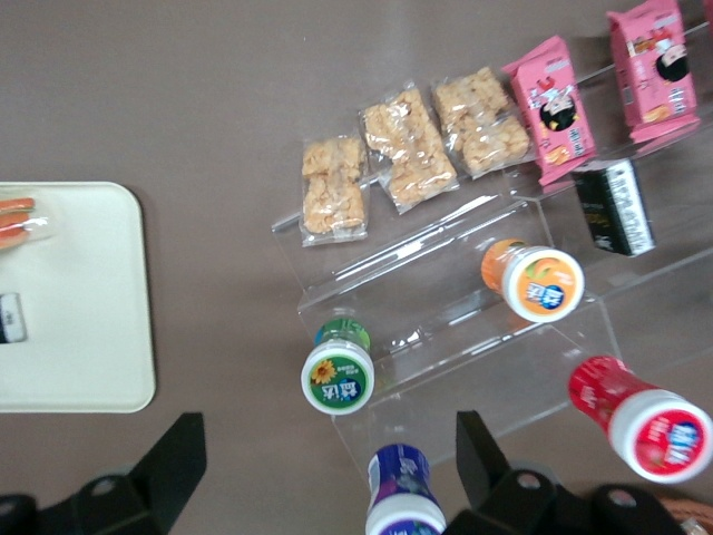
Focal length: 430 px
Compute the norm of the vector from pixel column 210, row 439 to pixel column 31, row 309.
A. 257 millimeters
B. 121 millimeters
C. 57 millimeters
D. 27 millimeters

A

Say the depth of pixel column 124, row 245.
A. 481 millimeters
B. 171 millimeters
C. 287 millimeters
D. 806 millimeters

A

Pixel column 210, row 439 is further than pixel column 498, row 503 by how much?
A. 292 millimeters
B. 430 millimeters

B

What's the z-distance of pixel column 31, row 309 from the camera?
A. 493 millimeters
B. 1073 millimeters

A

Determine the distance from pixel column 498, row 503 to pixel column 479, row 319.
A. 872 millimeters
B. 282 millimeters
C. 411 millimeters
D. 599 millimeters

C

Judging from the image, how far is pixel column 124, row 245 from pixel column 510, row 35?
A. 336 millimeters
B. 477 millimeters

B

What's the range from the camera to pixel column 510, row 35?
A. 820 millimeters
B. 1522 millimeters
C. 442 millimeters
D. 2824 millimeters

C

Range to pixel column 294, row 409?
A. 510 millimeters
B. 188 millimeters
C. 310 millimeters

A

